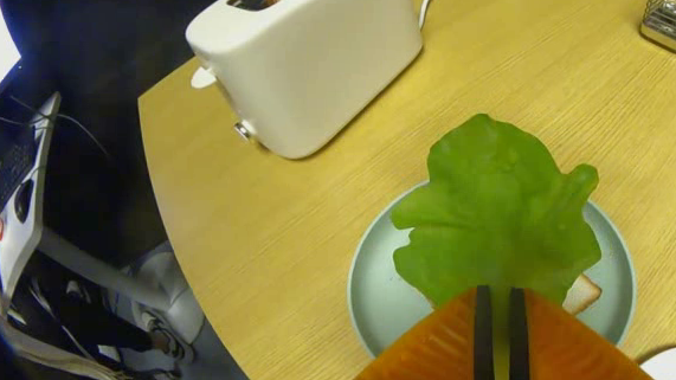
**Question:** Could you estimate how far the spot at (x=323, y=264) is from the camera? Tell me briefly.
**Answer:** In this image, the depth of the spot at (x=323, y=264) is roughly 327 millimetres.

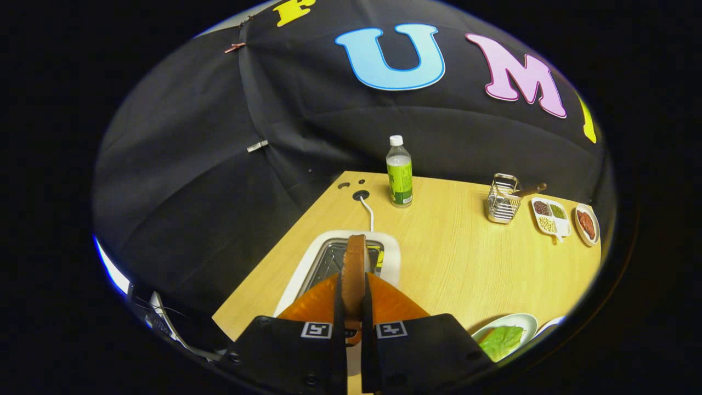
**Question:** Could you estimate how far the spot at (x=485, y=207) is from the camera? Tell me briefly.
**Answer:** In this image, the depth of the spot at (x=485, y=207) is roughly 390 millimetres.

